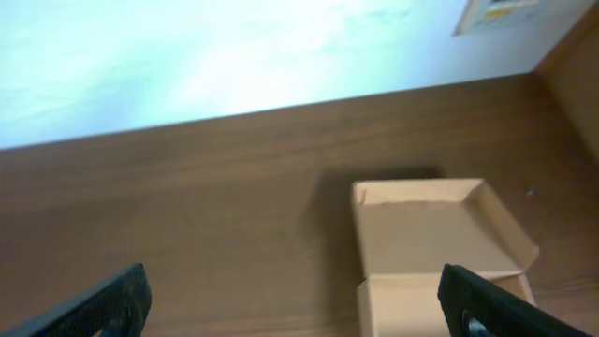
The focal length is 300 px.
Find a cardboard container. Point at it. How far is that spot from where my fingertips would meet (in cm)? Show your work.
Where the fingertips would meet: pixel (296, 279), depth ≈ 9.5 cm
Cardboard container: pixel (433, 223), depth ≈ 48.2 cm
Ahead = object depth - fingertip depth = 48.2 - 9.5 = 38.7 cm
Right of the fingertips ≈ 21.9 cm
Down from the fingertips ≈ 5.4 cm
Distance = √(ahead² + right² + down²) = √(38.7² + 21.9² + 5.4²) = 44.8 cm
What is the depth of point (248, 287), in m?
0.48
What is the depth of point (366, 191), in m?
0.48
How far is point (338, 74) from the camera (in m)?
0.57
